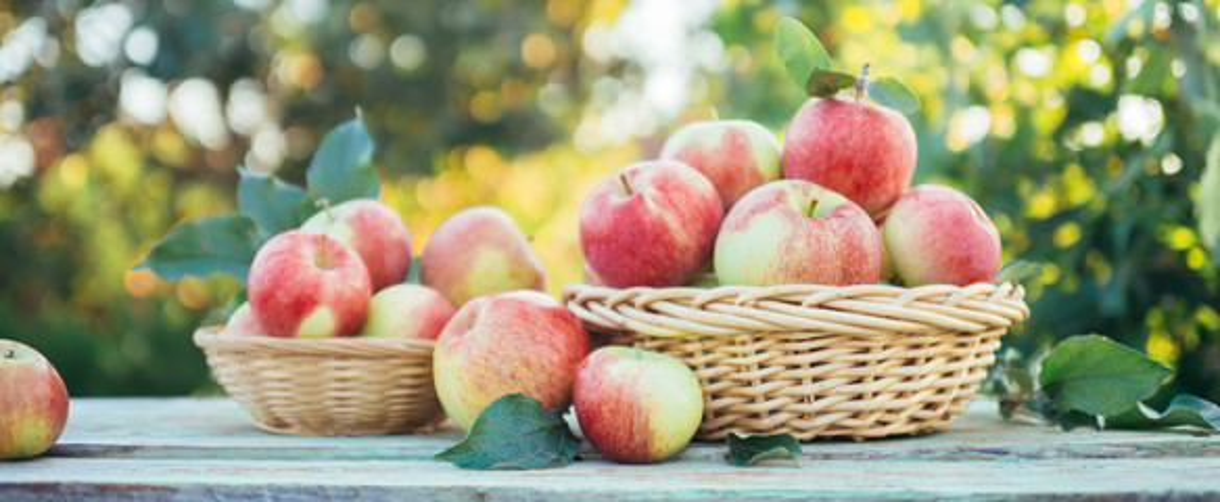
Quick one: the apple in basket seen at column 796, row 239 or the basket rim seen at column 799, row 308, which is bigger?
Judging true size, the larger of the apple in basket seen at column 796, row 239 and the basket rim seen at column 799, row 308 is the basket rim.
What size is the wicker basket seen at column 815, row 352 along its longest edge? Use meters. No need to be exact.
The overall length of the wicker basket seen at column 815, row 352 works out to 0.21 m.
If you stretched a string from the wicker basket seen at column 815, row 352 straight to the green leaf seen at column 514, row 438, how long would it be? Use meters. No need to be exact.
In the real scene, the wicker basket seen at column 815, row 352 and the green leaf seen at column 514, row 438 are separated by 0.15 m, point to point.
